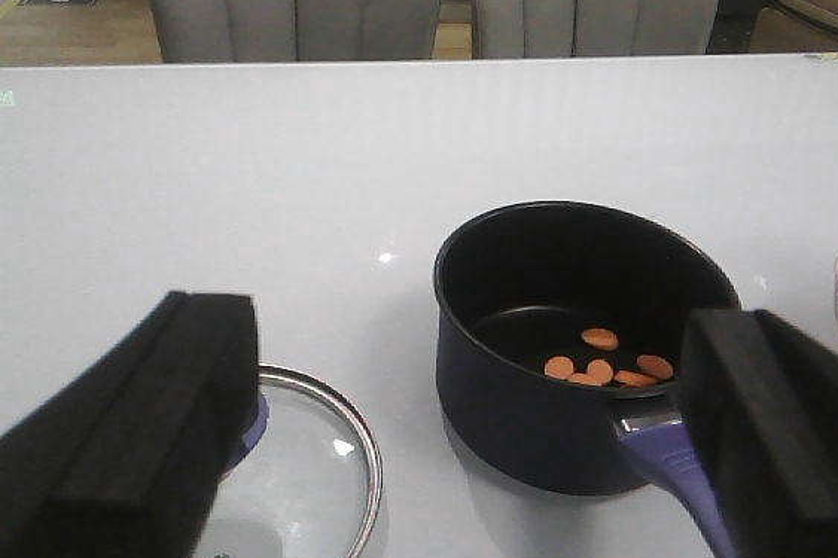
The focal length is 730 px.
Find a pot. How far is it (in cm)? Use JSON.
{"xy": [530, 274], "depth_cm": 50.6}
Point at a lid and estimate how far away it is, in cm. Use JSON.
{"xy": [299, 502], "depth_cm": 37.8}
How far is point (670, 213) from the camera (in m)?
0.66
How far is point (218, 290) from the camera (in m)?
0.54
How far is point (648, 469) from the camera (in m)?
0.32
